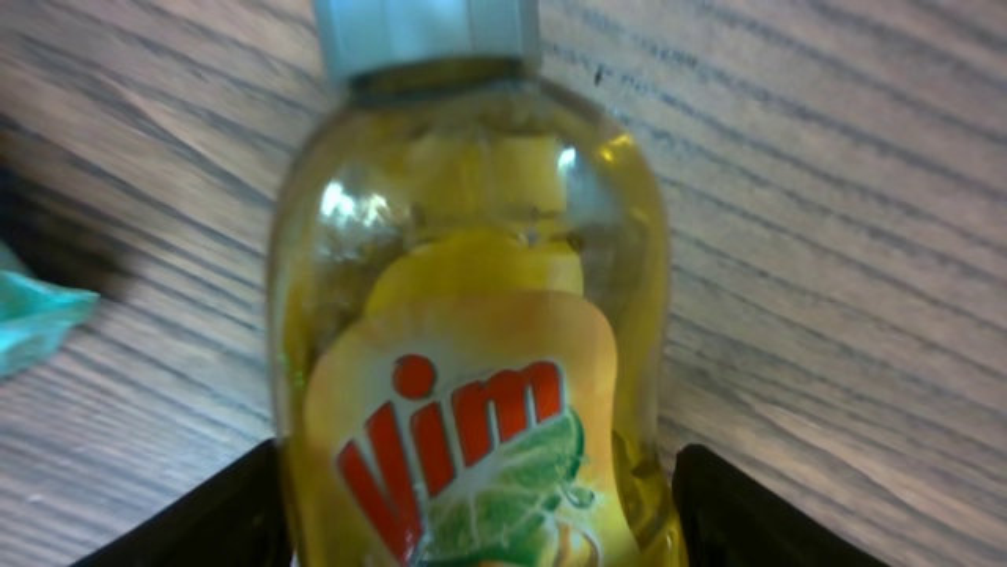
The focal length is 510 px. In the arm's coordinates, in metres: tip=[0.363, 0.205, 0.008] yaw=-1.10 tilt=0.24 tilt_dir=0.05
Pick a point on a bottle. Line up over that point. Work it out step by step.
Bottle: pixel (469, 244)
Where the gripper would land: (497, 468)
Offset right in the image ≈ -0.005 m
Offset up in the image ≈ 0.044 m
Image right, in the arm's axes = (cos(yaw), sin(yaw)) = (cos(-1.10), sin(-1.10)) = (0.454, -0.891)
Image up, in the arm's axes = (-sin(yaw), cos(yaw)) = (0.891, 0.454)
Move = offset right · image right + offset up · image up = -0.005 · (0.454, -0.891) + 0.044 · (0.891, 0.454) = (0.037, 0.024) m
Goal = tip + move = (0.363, 0.205) + (0.037, 0.024) = (0.400, 0.229) m
Length of the move = √(0.037² + 0.024²) = 0.044 m
Lined up to begin with (within 0.02 m)? 0.044 ≥ 0.02, so no
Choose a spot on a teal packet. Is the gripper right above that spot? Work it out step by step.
Teal packet: pixel (43, 307)
Where the gripper would land: (497, 468)
Offset right in the image ≈ -0.077 m
Offset up in the image ≈ 0.032 m
Image right, in the arm's axes = (cos(yaw), sin(yaw)) = (cos(-1.10), sin(-1.10)) = (0.454, -0.891)
Image up, in the arm's axes = (-sin(yaw), cos(yaw)) = (0.891, 0.454)
Move = offset right · image right + offset up · image up = -0.077 · (0.454, -0.891) + 0.032 · (0.891, 0.454) = (-0.006, 0.083) m
Goal = tip + move = (0.363, 0.205) + (-0.006, 0.083) = (0.357, 0.288) m
Length of the move = √((-0.006)² + 0.083²) = 0.083 m
Lined up (within 0.02 m)? 0.083 ≥ 0.02, so no
